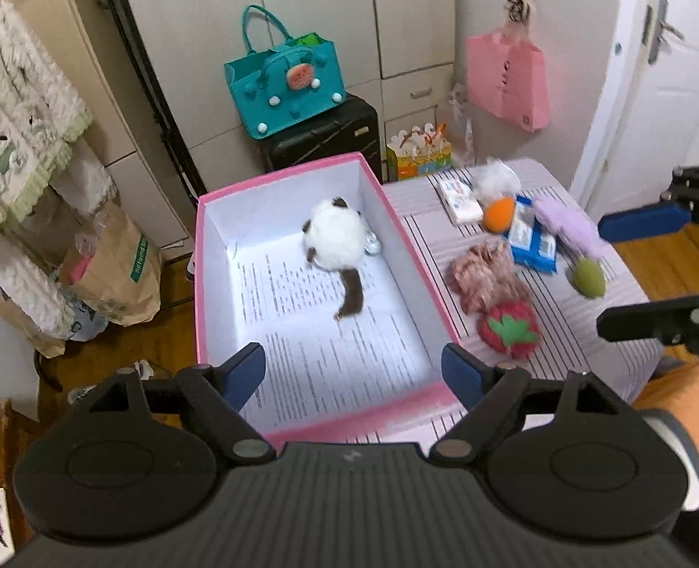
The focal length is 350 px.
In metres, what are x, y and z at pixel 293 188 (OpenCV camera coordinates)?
(-0.069, -0.115, 0.404)

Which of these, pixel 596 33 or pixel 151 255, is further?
pixel 151 255

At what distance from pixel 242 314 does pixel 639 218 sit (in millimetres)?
400

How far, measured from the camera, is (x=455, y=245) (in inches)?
17.29

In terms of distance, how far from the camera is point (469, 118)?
1.195m

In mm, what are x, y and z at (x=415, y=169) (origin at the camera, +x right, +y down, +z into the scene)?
(262, -453, 1309)

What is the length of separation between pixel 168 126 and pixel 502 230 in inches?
43.17

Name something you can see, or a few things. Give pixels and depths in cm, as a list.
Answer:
- red strawberry plush (511, 332): 32.7 cm
- brownish fuzzy toy (483, 274): 35.9 cm
- teal bag (287, 84): 77.1 cm
- pink bag (509, 84): 85.7 cm
- striped table (578, 353): 33.3 cm
- black suitcase (324, 138): 89.2 cm

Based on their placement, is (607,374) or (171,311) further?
(171,311)

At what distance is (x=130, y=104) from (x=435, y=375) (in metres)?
1.189

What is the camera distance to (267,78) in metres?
0.729

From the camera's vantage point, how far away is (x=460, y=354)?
5.24 inches

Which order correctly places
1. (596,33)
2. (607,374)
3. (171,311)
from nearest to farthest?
1. (607,374)
2. (596,33)
3. (171,311)

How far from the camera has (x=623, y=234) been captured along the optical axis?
0.481 ft

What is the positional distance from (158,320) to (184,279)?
197mm

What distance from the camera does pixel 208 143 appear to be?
3.123ft

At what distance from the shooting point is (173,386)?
8.9 cm

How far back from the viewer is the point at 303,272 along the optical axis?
0.433 metres
